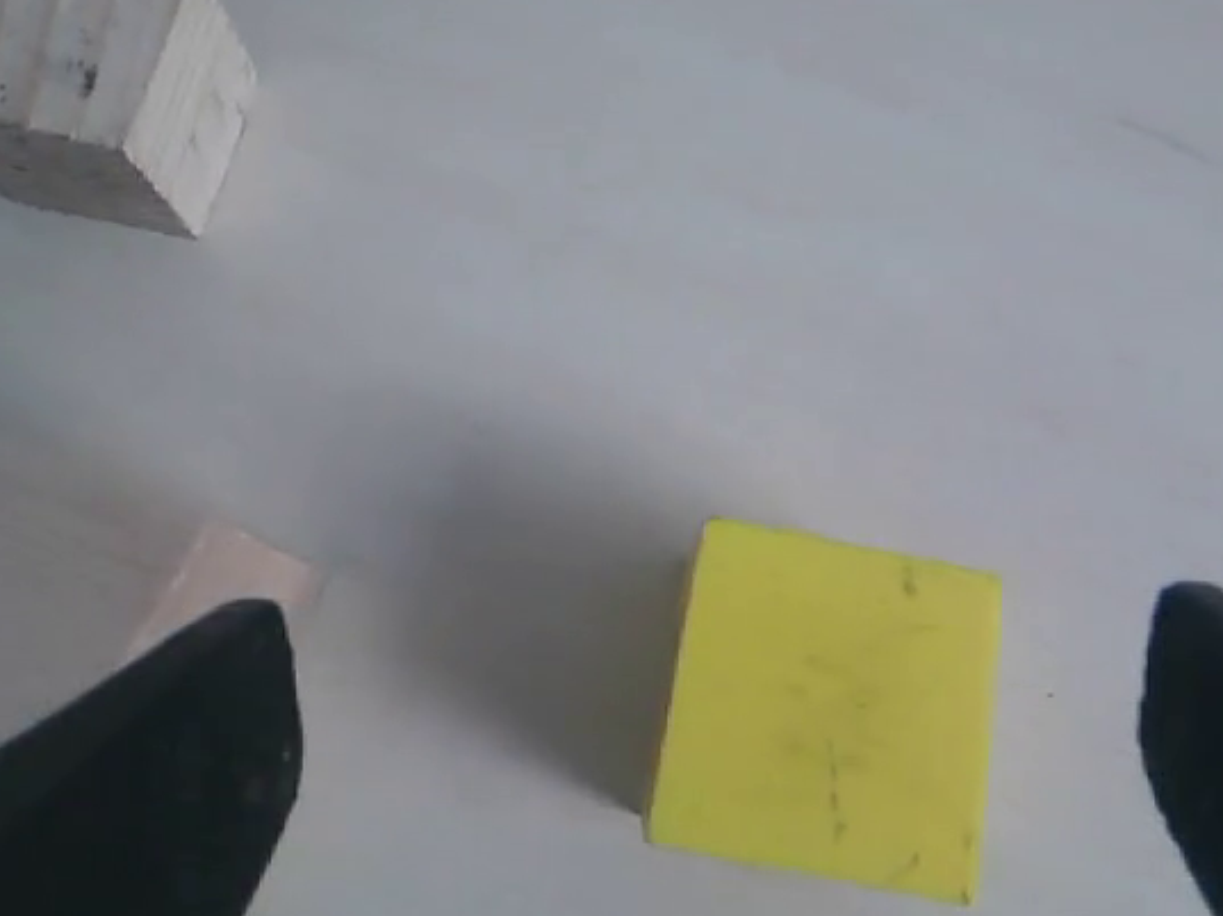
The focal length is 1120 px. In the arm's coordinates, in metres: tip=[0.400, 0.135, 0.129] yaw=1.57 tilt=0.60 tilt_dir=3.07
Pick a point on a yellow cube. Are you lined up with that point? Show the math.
Yellow cube: at (825, 748)
Spot straight below the gripper: (679, 658)
Offset right in the picture ≈ 0.027 m
Offset up in the picture ≈ -0.016 m
Picture right, in the arm's axes = (cos(yaw), sin(yaw)) = (cos(1.57), sin(1.57)) = (0.001, 1.000)
Picture up, in the arm's axes = (-sin(yaw), cos(yaw)) = (-1.000, 0.001)
Move = offset right × picture right + offset up × picture up = 0.027 × (0.001, 1.000) + (-0.016) × (-1.000, 0.001) = (0.016, 0.027) m
Target = tip + move = (0.400, 0.135) + (0.016, 0.027) = (0.416, 0.162) m
Distance to move = √(0.016² + 0.027²) = 0.031 m
Lined up (within 0.02 m)? 0.031 ≥ 0.02, so no
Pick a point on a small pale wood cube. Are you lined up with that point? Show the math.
Small pale wood cube: at (115, 62)
Spot straight below the gripper: (679, 658)
Offset right in the picture ≈ -0.128 m
Offset up in the picture ≈ 0.126 m
Picture right, in the arm's axes = (cos(yaw), sin(yaw)) = (cos(1.57), sin(1.57)) = (0.001, 1.000)
Picture up, in the arm's axes = (-sin(yaw), cos(yaw)) = (-1.000, 0.001)
Move = offset right × picture right + offset up × picture up = -0.128 × (0.001, 1.000) + 0.126 × (-1.000, 0.001) = (-0.126, -0.128) m
Target = tip + move = (0.400, 0.135) + (-0.126, -0.128) = (0.274, 0.007) m
Distance to move = √((-0.126)² + (-0.128)²) = 0.180 m
Lined up (within 0.02 m)? 0.180 ≥ 0.02, so no
